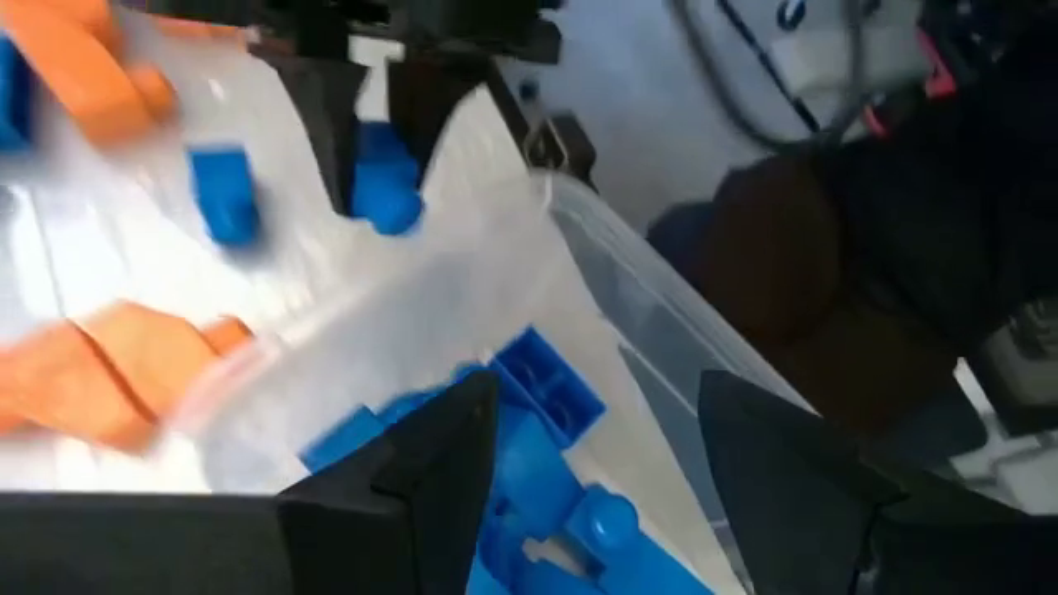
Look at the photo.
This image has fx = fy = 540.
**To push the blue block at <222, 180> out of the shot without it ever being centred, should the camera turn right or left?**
right

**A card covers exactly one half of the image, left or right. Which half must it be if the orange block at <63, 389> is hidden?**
left

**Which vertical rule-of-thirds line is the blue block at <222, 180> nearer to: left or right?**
left

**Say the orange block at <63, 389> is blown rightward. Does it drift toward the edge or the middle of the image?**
the middle

